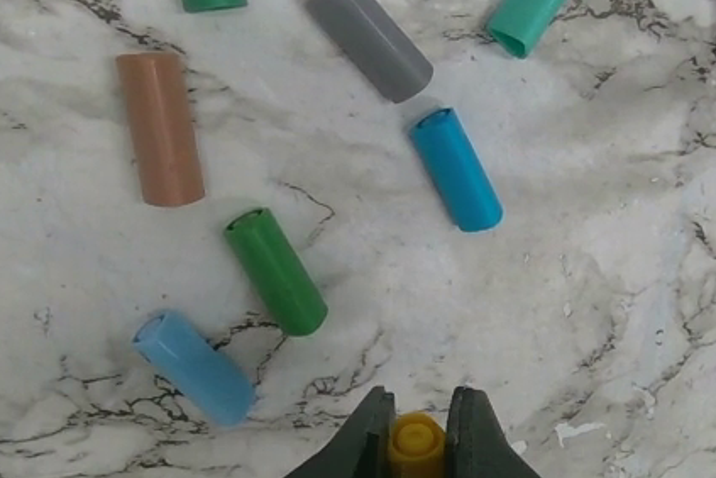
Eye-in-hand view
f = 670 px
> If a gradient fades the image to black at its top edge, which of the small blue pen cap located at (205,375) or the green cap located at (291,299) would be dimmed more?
The green cap
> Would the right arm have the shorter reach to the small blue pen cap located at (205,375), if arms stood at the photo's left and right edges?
No
